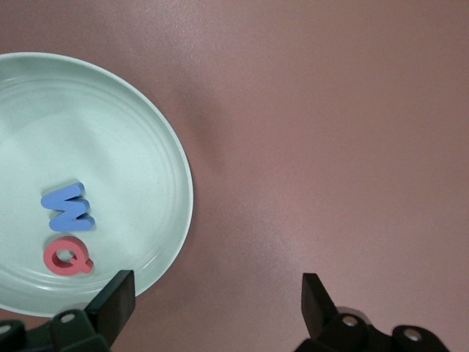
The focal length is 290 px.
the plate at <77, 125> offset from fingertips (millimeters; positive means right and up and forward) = (-113, +99, +62)
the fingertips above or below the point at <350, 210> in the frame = below
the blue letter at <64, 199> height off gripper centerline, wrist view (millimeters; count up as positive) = +41
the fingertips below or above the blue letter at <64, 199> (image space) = below
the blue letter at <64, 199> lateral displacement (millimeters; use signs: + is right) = -124
